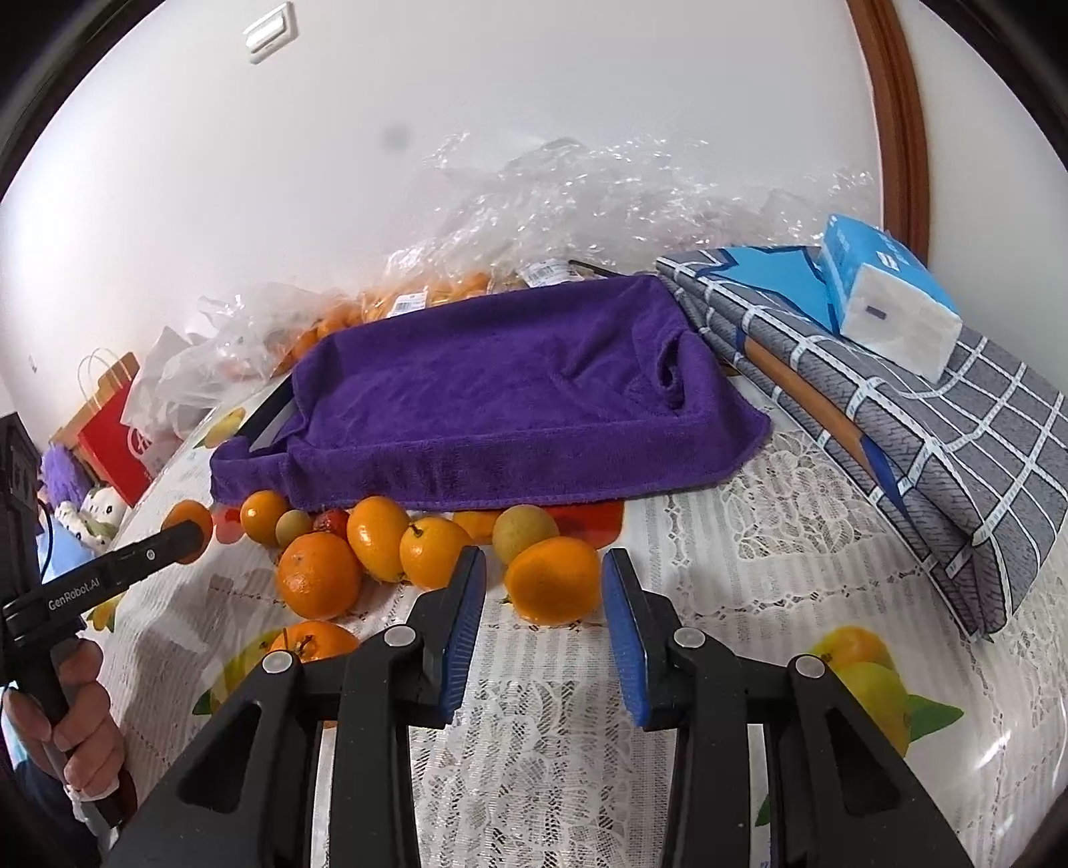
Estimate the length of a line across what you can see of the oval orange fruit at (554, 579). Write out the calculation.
True span ≈ 3.1 cm
Endpoints: (540, 541), (570, 621)
Apparent span = √((570 - 540)² + (621 - 541)²) = 85 px
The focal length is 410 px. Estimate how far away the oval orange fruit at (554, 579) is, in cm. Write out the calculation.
Distance = focal length × true span / apparent span = 410 × 3.1 / 85 = 15.0 cm
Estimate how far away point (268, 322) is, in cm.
36.1
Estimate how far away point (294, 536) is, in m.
0.191
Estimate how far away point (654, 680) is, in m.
0.064
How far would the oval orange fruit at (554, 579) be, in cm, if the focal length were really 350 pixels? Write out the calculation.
Distance = focal length × true span / apparent span = 350 × 3.1 / 85 = 12.8 cm
